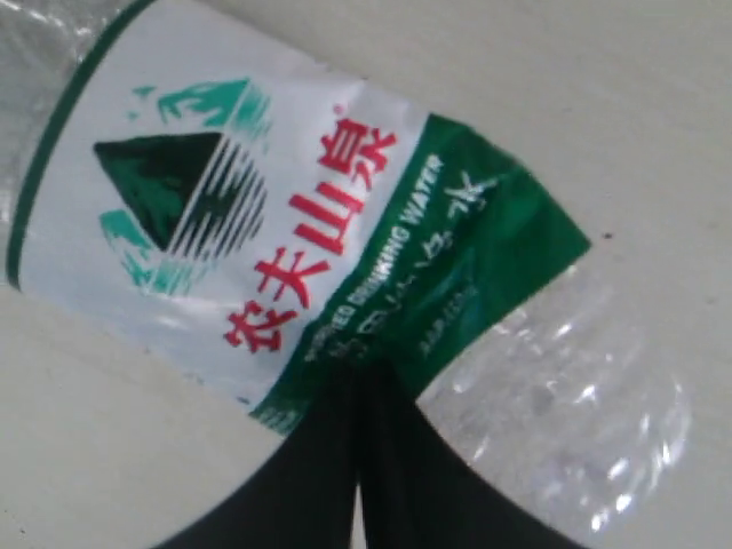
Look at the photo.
What's the depth to the spot at pixel (700, 437)? (in mm) Format: JSON
=> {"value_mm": 116}
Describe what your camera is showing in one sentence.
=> A crumpled clear plastic water bottle with a white and green label bearing red Chinese characters lies on a pale surface, with the dark tips of your gripper at the bottom of the view.
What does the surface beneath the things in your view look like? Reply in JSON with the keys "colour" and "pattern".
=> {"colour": "pale beige-grey", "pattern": "mostly plain with a few dark specks"}
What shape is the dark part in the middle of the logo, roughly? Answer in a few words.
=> Roughly a diamond
is the white-and-green label at (264, 240) closer than 70mm to the camera
Format: JSON
=> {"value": false}
What's the distance from my viewpoint to the spot at pixel (363, 237)? (in mm) Format: JSON
=> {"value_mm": 93}
